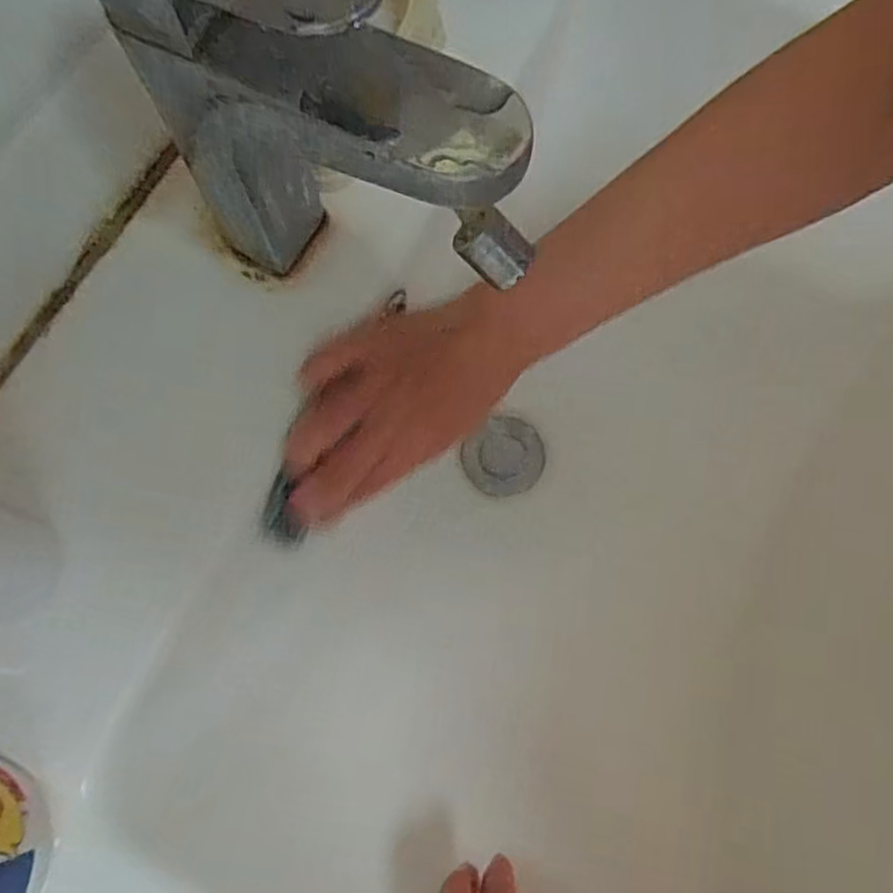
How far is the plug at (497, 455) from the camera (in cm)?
51.0
